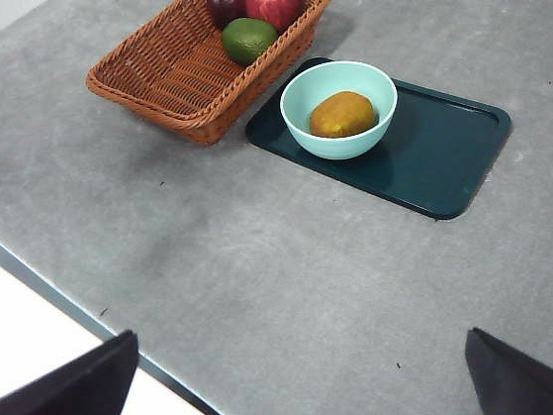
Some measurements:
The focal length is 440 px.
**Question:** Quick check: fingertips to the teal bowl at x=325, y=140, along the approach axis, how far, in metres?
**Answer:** Close to 0.341 metres.

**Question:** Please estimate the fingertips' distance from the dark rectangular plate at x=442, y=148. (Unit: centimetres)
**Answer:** It's 40.4 centimetres.

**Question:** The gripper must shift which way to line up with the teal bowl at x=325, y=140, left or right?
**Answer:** Right, as far as I can tell.

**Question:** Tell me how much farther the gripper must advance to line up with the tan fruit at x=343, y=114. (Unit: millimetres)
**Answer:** Still 372 millimetres.

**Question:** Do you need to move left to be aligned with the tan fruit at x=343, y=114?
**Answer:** no

